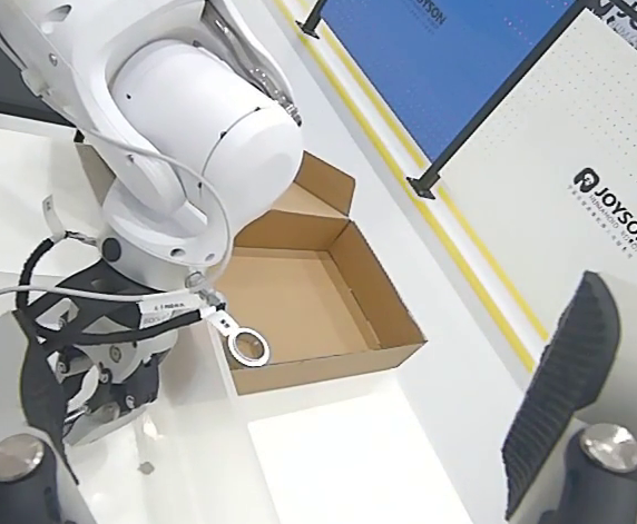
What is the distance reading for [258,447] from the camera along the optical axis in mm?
512

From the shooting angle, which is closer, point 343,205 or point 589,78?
point 343,205

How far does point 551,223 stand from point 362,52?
1112 mm

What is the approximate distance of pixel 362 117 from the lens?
211.8 cm

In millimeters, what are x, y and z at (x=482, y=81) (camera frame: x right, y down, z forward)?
(602, -662, 1974)

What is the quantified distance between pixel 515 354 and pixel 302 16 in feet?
6.010

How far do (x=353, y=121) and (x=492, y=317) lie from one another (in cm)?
91.4

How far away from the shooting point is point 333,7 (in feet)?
7.975

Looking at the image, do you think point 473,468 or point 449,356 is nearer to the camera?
point 473,468

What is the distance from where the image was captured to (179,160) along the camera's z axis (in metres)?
0.291

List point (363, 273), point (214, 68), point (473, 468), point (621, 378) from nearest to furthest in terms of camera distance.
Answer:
point (621, 378)
point (214, 68)
point (363, 273)
point (473, 468)

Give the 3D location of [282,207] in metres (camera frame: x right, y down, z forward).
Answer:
(-0.049, -0.065, 0.679)

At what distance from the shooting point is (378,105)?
2263mm

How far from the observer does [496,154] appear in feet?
6.360

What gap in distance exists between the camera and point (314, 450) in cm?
54.4

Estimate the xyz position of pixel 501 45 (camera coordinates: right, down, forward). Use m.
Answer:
(0.660, -0.783, 1.922)

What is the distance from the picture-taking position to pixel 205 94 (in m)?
0.289

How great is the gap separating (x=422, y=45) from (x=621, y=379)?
2262 millimetres

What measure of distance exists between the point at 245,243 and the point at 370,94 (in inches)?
70.09

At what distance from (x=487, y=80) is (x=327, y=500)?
5.919 feet

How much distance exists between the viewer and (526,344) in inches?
70.87

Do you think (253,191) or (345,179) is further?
(345,179)

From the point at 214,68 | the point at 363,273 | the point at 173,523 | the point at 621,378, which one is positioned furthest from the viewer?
the point at 363,273
